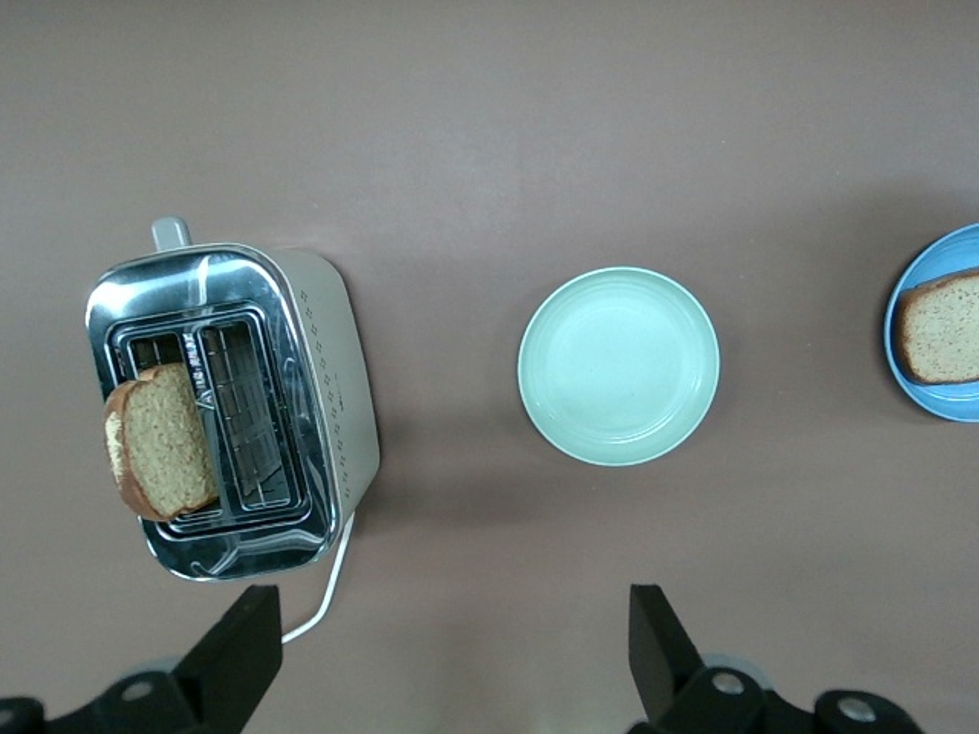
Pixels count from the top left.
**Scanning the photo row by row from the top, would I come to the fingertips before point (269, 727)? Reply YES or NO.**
YES

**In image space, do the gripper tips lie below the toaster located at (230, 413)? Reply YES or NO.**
YES

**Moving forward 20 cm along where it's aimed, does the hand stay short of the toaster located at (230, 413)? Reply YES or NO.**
YES

